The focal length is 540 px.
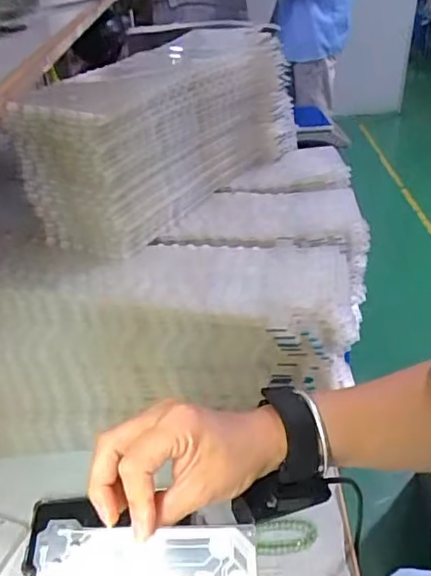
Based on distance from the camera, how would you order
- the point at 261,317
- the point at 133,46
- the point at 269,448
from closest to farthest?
1. the point at 269,448
2. the point at 261,317
3. the point at 133,46

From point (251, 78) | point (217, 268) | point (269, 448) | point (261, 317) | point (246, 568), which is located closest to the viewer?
point (246, 568)

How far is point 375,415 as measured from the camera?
385 millimetres

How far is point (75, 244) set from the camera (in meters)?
0.672

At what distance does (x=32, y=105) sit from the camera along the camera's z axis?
590 mm

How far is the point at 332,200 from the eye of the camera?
2.477 feet

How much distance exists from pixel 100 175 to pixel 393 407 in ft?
1.269

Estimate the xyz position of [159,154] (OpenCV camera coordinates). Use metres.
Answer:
(-0.069, -0.164, 0.668)

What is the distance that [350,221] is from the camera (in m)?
0.683

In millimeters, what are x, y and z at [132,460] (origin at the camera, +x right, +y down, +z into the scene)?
(-47, 97, 307)

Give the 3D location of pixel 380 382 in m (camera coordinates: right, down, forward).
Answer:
(0.123, 0.070, 0.404)

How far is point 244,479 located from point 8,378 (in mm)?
362

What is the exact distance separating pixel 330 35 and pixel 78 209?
1.910 metres

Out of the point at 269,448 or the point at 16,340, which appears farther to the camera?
the point at 16,340

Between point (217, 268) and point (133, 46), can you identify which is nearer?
point (217, 268)

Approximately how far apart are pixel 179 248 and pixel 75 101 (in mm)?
205

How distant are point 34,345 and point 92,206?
0.169m

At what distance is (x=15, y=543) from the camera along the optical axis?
21.95 inches

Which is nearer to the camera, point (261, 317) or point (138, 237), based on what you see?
point (261, 317)

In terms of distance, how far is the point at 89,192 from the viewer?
61.4 centimetres

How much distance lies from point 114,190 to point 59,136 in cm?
8.1

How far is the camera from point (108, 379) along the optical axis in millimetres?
606

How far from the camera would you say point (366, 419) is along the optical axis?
1.260 ft
